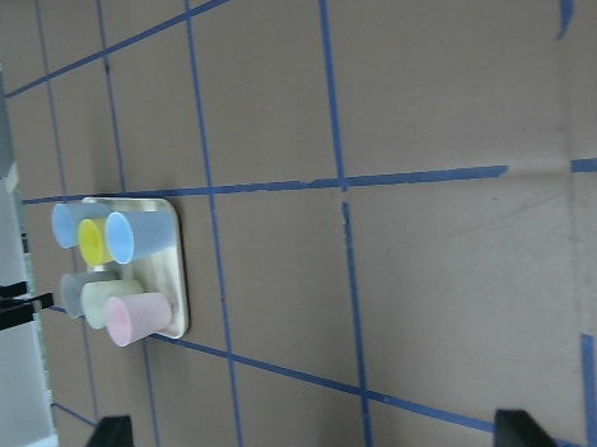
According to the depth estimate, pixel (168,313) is 91.9 centimeters from the camera.
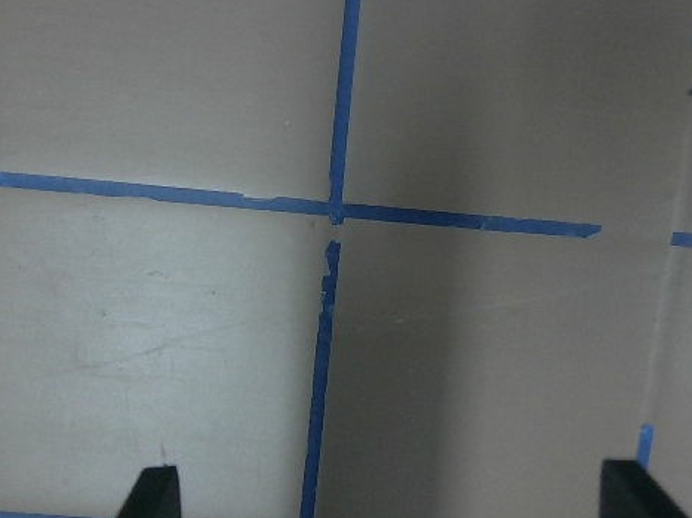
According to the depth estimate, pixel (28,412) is 47.7 centimeters from the camera.
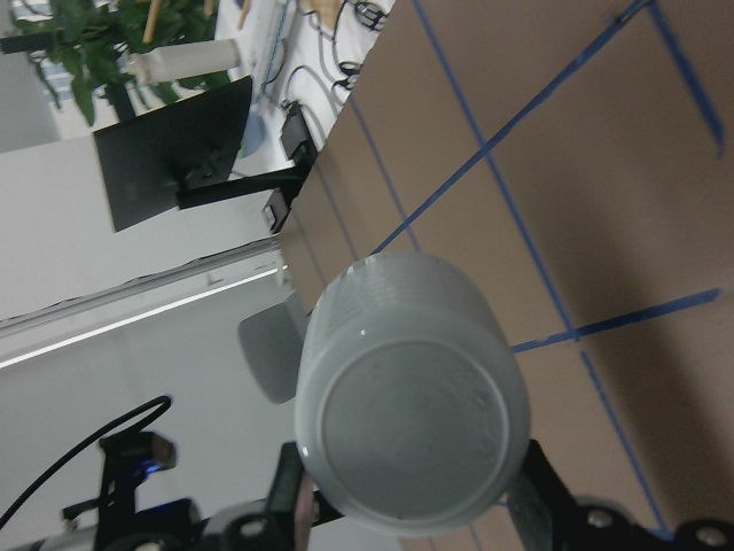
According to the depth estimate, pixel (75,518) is 40.8 centimeters from the camera.
